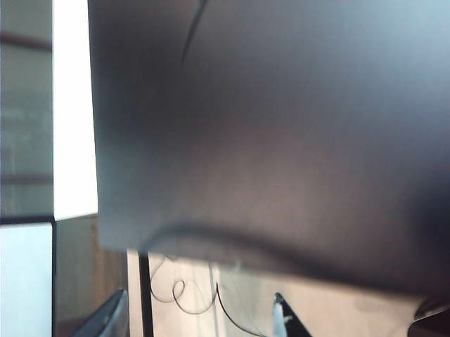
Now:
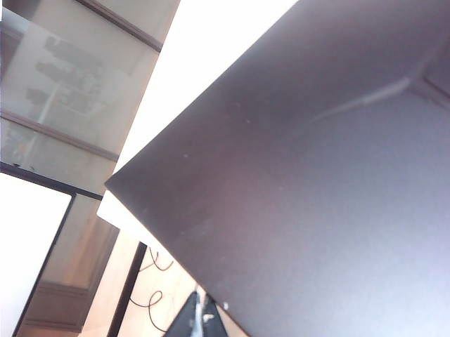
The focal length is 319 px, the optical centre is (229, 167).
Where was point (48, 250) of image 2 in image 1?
[53, 282]
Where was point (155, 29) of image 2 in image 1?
hidden
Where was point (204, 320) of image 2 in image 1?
on the gripper
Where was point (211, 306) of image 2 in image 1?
on the gripper
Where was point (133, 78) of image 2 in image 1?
hidden
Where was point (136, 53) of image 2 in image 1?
hidden
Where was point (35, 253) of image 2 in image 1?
[41, 288]
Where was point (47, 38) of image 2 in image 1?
out of view
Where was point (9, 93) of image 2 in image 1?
out of view
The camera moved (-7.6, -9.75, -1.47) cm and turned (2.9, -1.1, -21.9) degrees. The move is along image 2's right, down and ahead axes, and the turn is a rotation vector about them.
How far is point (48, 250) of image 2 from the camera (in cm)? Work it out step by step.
Same point in image 1: (53, 282)
Lens distortion: small
With the camera's turn undone = (53, 282) rotated by (-2.9, 1.1, 21.9) degrees = (25, 225)
Shift in y = 225 - 250 = -25 px
Pixels from centre = 225 - 167 = 58 px
Depth = (focal length * move down - pixels from centre * move ahead) / shift = (319 * (-9.75) - 58 * (-1.47)) / (-25) = (-3110.25 - (-85.26)) / (-25) = -3024.99 / (-25) = 121.0 cm
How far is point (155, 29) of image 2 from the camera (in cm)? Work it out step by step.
Same point in image 1: hidden, so can't triangulate
Depth by eye ~ 253.6 cm
